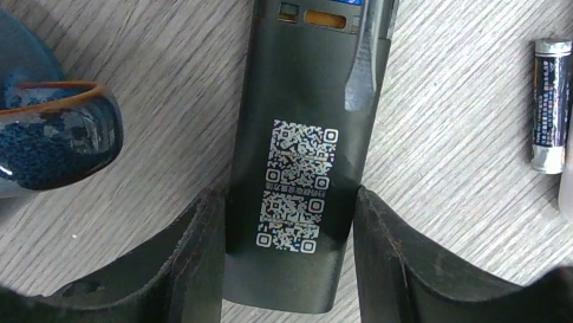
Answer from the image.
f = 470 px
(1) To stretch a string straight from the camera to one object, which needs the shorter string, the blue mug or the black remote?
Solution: The blue mug.
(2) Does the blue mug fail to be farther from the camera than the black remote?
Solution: Yes.
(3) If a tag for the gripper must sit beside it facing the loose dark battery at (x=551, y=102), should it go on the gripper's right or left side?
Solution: Right.
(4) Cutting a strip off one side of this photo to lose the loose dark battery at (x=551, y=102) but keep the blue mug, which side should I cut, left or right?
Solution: Right.
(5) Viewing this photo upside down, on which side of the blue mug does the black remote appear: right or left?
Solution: Left.
